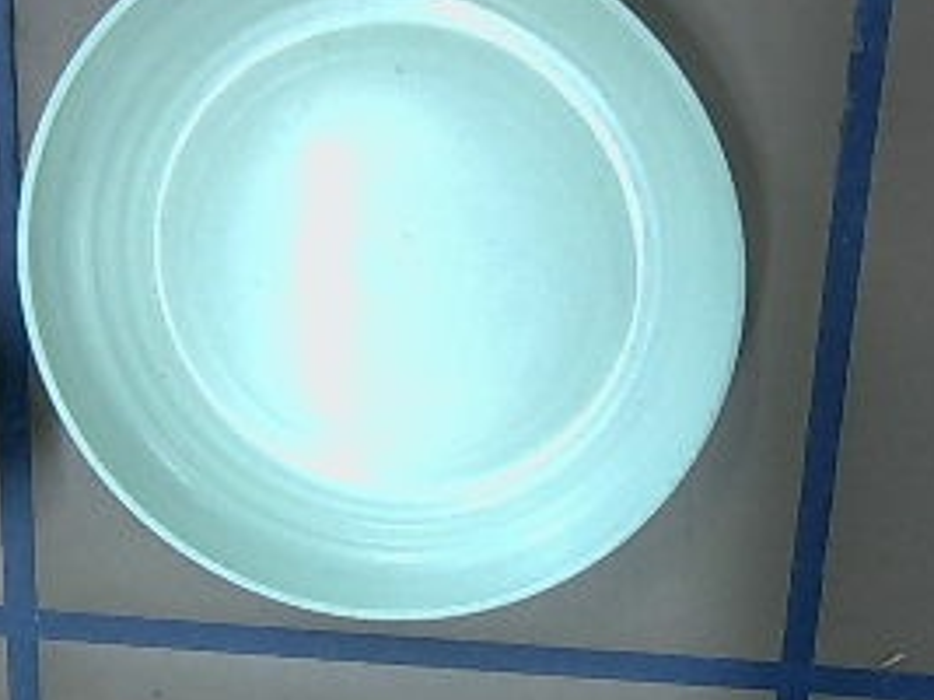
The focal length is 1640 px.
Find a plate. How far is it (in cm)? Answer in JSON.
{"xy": [383, 232], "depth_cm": 45.8}
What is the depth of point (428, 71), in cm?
44.3
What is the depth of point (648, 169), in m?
0.45
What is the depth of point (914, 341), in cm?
47.3
